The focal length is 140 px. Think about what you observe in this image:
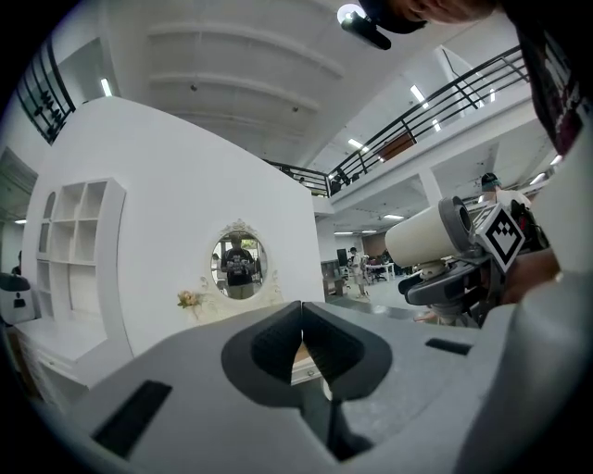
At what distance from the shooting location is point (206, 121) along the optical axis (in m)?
3.695

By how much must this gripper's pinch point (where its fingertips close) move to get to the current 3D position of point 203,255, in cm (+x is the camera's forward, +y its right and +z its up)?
(85.2, -75.6, -10.3)

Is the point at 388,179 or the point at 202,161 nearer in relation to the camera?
the point at 202,161

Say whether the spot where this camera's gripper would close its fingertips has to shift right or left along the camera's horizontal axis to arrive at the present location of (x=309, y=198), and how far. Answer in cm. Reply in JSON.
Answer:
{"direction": "right", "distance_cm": 12.2}

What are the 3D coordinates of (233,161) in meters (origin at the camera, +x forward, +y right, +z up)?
(1.272, -0.686, 0.765)

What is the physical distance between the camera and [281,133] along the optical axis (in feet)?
15.660

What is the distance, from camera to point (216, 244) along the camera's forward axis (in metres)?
1.031

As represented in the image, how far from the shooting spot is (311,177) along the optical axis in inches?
169.70

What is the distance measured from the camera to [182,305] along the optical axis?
0.759 meters

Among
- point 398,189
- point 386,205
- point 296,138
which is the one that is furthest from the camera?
point 296,138

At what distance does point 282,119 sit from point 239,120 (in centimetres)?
156.4

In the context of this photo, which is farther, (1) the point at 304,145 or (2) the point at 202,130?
(1) the point at 304,145

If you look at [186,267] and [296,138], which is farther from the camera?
[296,138]

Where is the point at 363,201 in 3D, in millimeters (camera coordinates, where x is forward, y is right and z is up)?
(3605, 1777, 936)

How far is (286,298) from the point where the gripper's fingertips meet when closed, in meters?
1.234

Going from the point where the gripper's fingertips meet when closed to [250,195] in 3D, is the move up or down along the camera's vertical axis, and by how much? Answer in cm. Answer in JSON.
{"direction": "up", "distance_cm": 43.3}

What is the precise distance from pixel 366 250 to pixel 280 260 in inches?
243.02

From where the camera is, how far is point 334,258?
5381 mm

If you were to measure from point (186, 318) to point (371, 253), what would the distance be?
270.29 inches

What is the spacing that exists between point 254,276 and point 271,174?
1084 mm

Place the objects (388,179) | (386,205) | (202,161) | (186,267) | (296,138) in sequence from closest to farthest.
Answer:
(186,267) < (202,161) < (388,179) < (386,205) < (296,138)

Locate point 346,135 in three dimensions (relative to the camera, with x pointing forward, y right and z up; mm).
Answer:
(4689, 1847, 3943)

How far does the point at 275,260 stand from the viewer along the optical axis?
49.34 inches

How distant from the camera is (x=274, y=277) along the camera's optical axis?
1.207 metres

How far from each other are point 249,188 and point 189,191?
0.552 metres

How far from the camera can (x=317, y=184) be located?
14.147ft

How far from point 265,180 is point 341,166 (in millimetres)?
3715
